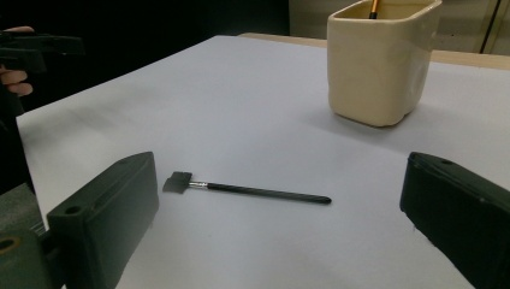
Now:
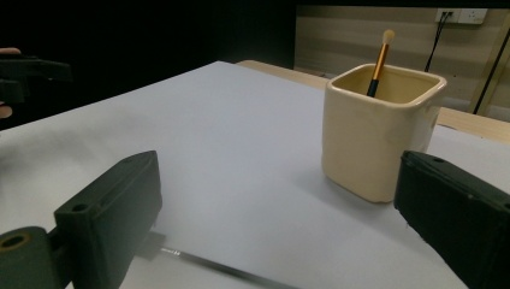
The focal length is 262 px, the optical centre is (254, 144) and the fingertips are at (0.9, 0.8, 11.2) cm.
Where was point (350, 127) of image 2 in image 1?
[354, 53]
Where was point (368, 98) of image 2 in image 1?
[369, 20]
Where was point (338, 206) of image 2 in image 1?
[347, 135]
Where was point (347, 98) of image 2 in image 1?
[349, 25]
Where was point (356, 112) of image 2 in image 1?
[359, 35]
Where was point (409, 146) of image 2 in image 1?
[409, 64]
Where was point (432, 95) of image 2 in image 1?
[427, 11]
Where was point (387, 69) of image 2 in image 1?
[384, 1]
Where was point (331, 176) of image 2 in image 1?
[339, 111]
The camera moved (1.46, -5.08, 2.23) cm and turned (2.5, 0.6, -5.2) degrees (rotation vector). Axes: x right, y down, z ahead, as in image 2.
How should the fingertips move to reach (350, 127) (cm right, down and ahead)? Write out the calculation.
Same point in image 1: (354, 53)
Lens distortion: small
With the camera's turn undone = (354, 53) rotated by (-2.5, -0.6, 5.2) degrees = (357, 75)
Shift in y = 75 - 127 = -52 px
Pixels from centre = 75 - 144 = -69 px
Depth = (focal length · move down - pixels from centre · move ahead) / shift = (262 · (-5.08) - (-69) · 2.23) / (-52) = (-1330.96 - (-153.87)) / (-52) = -1177.09 / (-52) = 22.6 cm
Right of the camera = (x - centre x) · depth / focal length = (350 - 254) · 22.6 / 262 = 8.3 cm
Down from the camera = (y - centre y) · depth / focal length = (127 - 144) · 22.6 / 262 = -1.5 cm
Offset = (right, down, depth) - fingertips = (8.3, -1.5, 22.6) - (0.9, 0.8, 11.2) = (7.4, -2.3, 11.4) cm
Would the fingertips close on that exact spot? no
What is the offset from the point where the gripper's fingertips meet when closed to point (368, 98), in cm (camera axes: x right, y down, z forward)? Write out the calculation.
Same point in image 1: (369, 20)
Lens distortion: small
With the camera's turn undone = (369, 20) rotated by (-2.5, -0.6, 5.2) degrees = (374, 45)
Shift in y = 45 - 98 = -53 px
Pixels from centre = 45 - 144 = -99 px
Depth = (focal length · move down - pixels from centre · move ahead) / shift = (262 · (-5.08) - (-99) · 2.23) / (-53) = (-1330.96 - (-220.77)) / (-53) = -1110.19 / (-53) = 20.9 cm
Right of the camera = (x - centre x) · depth / focal length = (368 - 254) · 20.9 / 262 = 9.1 cm
Down from the camera = (y - centre y) · depth / focal length = (98 - 144) · 20.9 / 262 = -3.7 cm
Offset = (right, down, depth) - fingertips = (9.1, -3.7, 20.9) - (0.9, 0.8, 11.2) = (8.2, -4.5, 9.7) cm
Would the fingertips close on that exact spot? no
